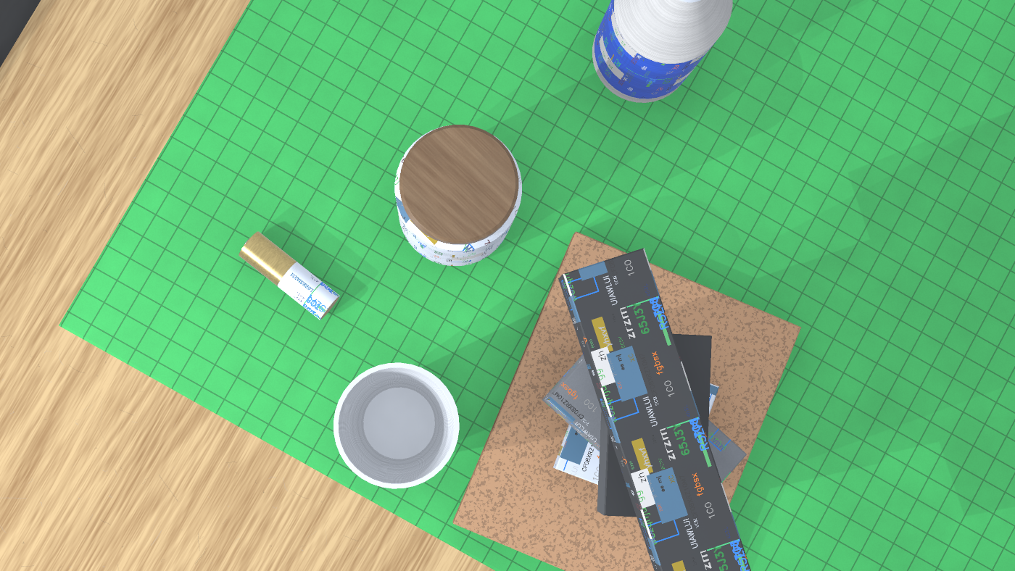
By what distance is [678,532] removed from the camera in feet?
2.93

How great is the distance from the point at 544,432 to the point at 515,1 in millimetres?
297

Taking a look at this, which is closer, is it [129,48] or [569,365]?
[569,365]

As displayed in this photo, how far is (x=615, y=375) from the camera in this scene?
896mm

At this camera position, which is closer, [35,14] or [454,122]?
[454,122]

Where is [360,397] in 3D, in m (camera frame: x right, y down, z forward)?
(-0.094, 0.072, 1.011)

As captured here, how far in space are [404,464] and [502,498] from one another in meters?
0.07

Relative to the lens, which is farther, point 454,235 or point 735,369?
point 735,369

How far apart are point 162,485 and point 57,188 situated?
0.34m

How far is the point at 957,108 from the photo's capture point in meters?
1.09

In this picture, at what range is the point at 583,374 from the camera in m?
0.97

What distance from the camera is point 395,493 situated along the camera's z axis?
3.465 ft

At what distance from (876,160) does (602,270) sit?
0.29m

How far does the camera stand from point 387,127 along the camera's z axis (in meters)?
1.07

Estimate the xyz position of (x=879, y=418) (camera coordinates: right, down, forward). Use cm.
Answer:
(25.5, 9.1, 107.6)

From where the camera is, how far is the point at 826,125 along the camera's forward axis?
1089 millimetres

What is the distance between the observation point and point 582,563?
3.405 ft
